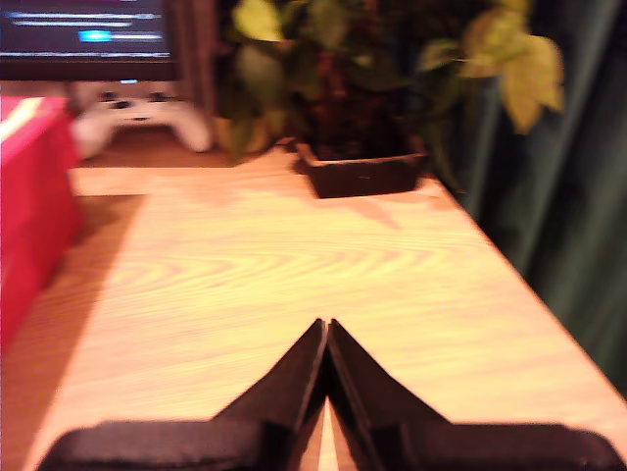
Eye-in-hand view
Could you estimate how far the white game controller at (148, 118) is from the camera in centimeters?
Answer: about 54 centimeters
In three-dimensional space, how far apart are the dark curtain at (558, 217) and the white game controller at (148, 118) in centimeters?
Answer: about 55 centimeters
Which object has the greater depth, the dark curtain at (558, 217) or pixel (576, 396)?
Answer: the dark curtain at (558, 217)
Tell me how far it is between pixel (576, 396) and pixel (47, 17). Use centimeters.
Answer: about 49 centimeters
Which is at a greater distance from the camera, pixel (446, 371) or pixel (47, 17)?
Answer: pixel (47, 17)
